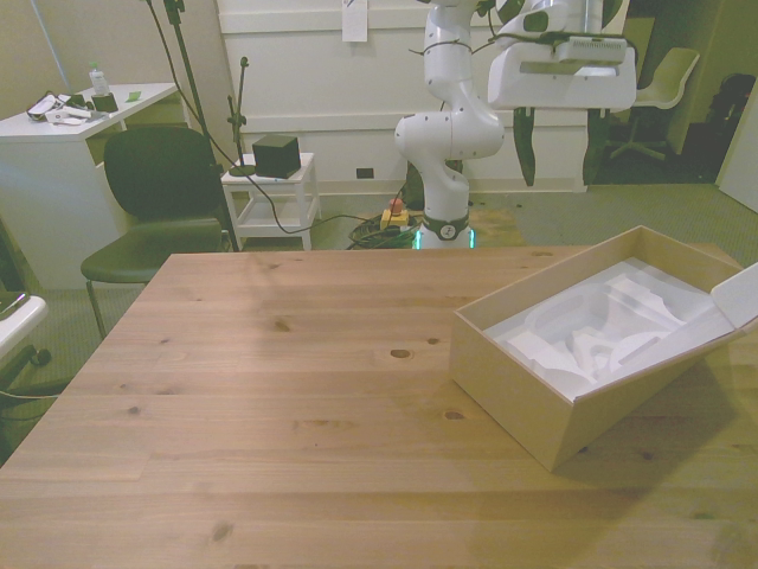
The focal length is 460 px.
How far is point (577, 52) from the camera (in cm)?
58.1
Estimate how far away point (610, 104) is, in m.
0.62
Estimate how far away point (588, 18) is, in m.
0.56
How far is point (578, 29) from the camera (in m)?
0.56
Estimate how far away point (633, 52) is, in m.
0.61
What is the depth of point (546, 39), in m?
0.58
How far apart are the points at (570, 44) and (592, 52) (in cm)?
4.0
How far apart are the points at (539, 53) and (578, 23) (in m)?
0.05
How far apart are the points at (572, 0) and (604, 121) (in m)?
0.16
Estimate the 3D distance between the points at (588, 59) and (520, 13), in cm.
12.3
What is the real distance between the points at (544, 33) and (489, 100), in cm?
9.6
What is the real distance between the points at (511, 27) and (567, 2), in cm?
7.0
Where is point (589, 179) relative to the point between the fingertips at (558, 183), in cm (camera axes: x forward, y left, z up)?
-0.5, -4.0, 0.4
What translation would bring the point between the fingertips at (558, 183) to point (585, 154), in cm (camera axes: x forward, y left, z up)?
0.1, -3.8, 3.9
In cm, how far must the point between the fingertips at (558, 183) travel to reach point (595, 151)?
6.2
